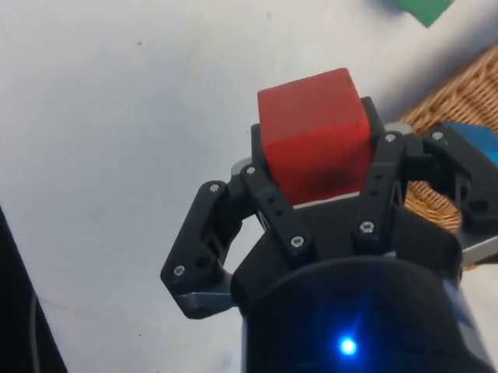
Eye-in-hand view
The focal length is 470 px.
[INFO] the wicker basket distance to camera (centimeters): 43.4
